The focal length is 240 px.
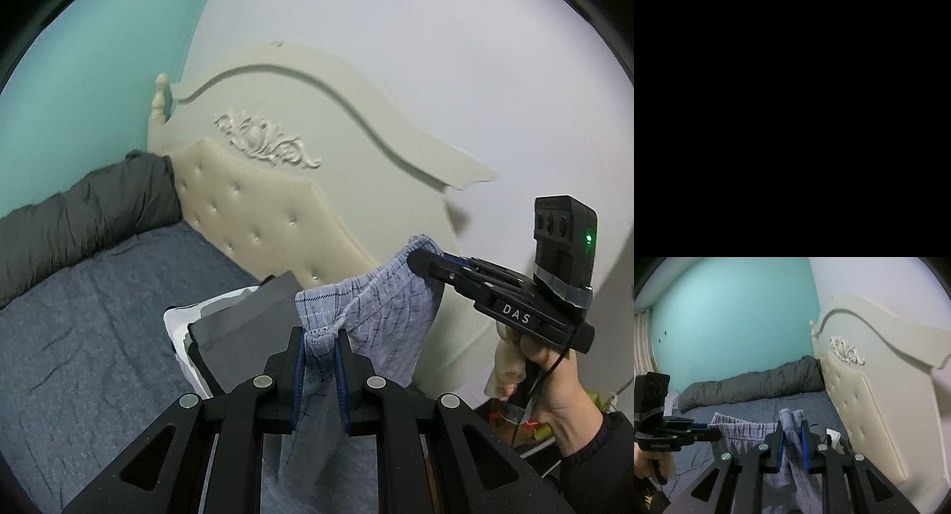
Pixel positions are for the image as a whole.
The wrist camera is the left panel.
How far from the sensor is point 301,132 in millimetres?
442

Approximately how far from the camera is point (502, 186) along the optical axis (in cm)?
35.2

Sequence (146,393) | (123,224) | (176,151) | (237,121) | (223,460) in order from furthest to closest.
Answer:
(176,151) > (123,224) > (237,121) > (146,393) > (223,460)

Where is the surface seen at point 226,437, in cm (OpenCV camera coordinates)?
(-2.6, 4.7, 5.3)

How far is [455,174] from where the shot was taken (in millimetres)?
315

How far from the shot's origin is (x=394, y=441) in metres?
0.052

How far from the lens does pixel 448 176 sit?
1.057 ft

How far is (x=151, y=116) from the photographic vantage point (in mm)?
705

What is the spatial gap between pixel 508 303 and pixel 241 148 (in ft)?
2.036

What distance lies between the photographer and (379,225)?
43.9 cm

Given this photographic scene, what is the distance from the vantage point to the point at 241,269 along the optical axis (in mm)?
727

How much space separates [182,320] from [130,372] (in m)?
0.203

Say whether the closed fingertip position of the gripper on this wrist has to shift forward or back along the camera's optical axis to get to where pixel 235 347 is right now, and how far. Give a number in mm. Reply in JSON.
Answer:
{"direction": "forward", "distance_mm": 156}

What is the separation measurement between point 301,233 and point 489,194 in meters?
0.413

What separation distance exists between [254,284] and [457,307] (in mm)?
542

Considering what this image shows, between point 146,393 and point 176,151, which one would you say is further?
point 176,151

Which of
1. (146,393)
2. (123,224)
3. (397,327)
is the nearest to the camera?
(397,327)

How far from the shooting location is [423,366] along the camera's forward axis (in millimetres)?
513

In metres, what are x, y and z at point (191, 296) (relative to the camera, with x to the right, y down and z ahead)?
(-0.349, 0.075, 0.607)

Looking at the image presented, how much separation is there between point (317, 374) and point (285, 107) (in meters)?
0.512

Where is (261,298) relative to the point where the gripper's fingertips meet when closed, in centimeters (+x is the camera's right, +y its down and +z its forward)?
(-8.1, 0.7, 21.6)

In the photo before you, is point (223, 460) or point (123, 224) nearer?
point (223, 460)

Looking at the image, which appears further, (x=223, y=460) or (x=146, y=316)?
(x=146, y=316)

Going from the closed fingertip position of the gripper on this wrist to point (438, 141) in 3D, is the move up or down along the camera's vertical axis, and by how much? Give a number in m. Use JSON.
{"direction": "up", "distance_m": 0.235}

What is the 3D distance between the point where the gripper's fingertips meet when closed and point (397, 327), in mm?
73

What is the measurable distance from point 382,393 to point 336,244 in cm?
43.0

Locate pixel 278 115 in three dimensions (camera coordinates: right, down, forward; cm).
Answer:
(-8.5, -33.9, 45.0)
